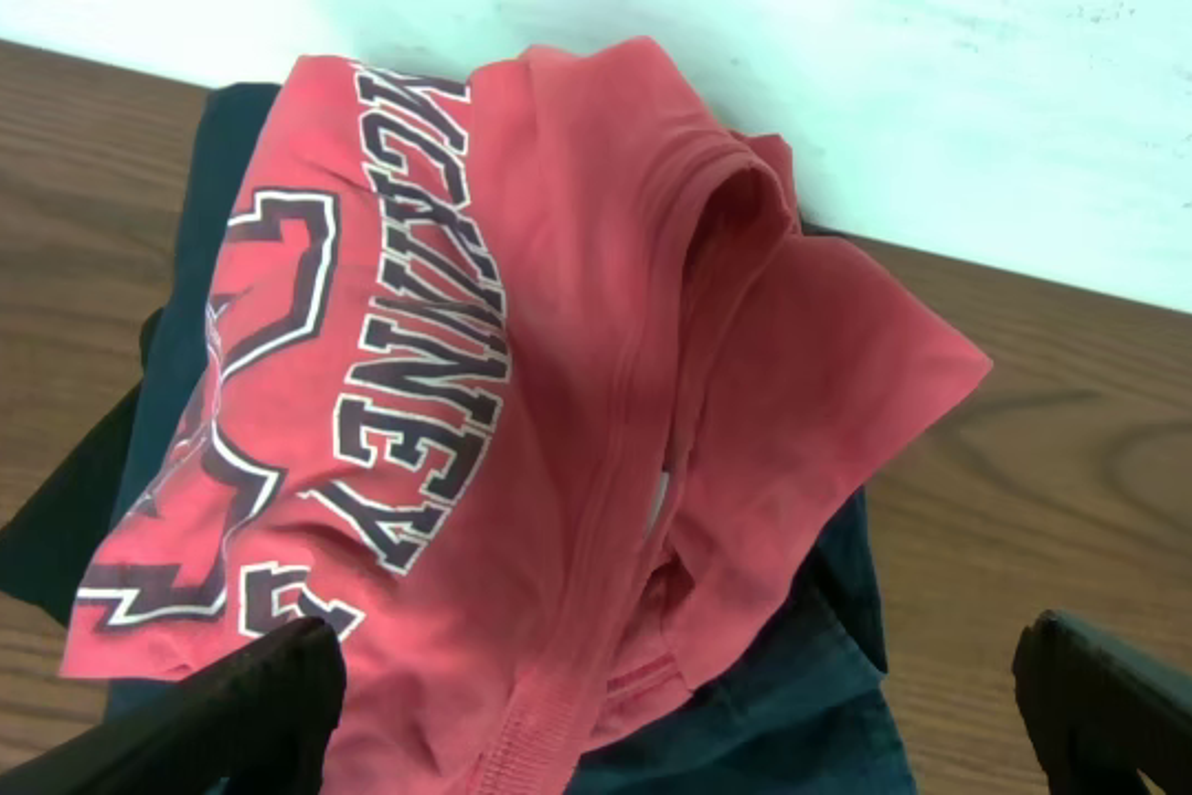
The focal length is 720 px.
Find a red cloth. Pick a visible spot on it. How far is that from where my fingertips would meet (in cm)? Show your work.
Where the fingertips would meet: pixel (676, 653), depth ≈ 9.5 cm
Red cloth: pixel (541, 338), depth ≈ 22.6 cm
Ahead = object depth − fingertip depth = 22.6 − 9.5 = 13.1 cm
Right of the fingertips ≈ -4.3 cm
Down from the fingertips ≈ -5.3 cm
Distance = √(ahead² + right² + down²) = √(13.1² + (-4.3)² + (-5.3)²) = 14.8 cm
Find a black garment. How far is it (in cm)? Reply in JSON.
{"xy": [782, 729], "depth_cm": 21.2}
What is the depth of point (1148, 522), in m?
0.370
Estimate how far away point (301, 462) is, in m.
0.196
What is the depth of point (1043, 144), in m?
0.326
